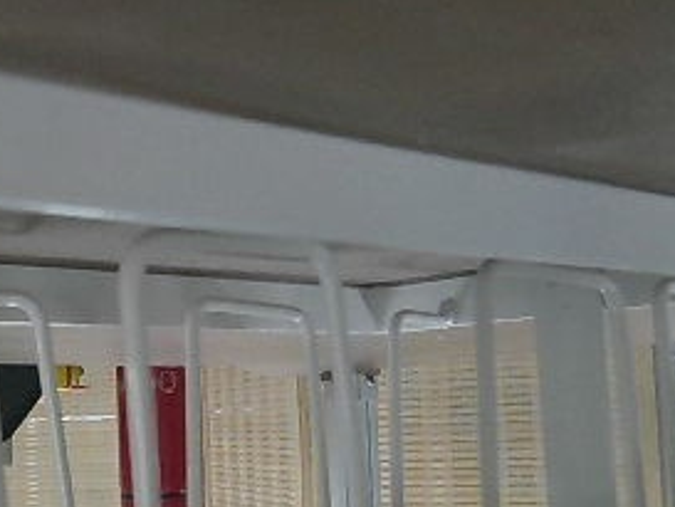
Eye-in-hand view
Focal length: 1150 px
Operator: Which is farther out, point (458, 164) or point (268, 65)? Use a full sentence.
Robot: Given point (458, 164) and point (268, 65), the farther one from the lens is point (458, 164).
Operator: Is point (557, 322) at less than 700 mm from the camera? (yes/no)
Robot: yes
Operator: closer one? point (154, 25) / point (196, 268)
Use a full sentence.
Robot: Point (154, 25) and point (196, 268) differ in depth, and the closer of them is point (154, 25).
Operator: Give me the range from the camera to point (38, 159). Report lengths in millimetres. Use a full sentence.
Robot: The range from the camera to point (38, 159) is 116 mm.
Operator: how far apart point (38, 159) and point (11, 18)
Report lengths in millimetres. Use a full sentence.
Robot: The distance separating point (38, 159) and point (11, 18) is roughly 18 mm.
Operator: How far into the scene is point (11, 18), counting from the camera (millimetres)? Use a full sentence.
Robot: Point (11, 18) has a depth from the camera of 102 mm.
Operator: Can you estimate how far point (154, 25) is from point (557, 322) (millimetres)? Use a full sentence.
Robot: The vector from point (557, 322) to point (154, 25) has a length of 218 mm.
